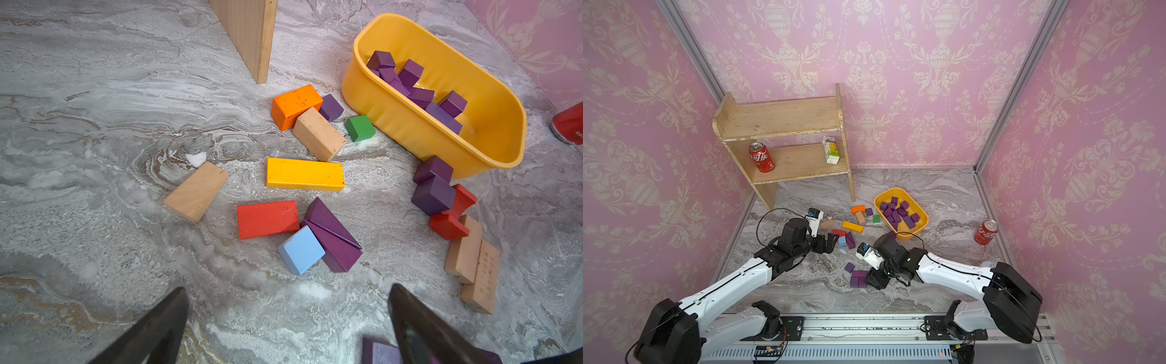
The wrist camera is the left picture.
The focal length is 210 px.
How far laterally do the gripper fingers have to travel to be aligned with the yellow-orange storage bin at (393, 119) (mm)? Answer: Approximately 137 mm to the right.
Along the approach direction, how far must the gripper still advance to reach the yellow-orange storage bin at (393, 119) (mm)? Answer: The yellow-orange storage bin at (393, 119): 209 mm.
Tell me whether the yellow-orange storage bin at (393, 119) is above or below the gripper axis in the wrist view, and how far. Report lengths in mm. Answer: The yellow-orange storage bin at (393, 119) is 31 mm up.
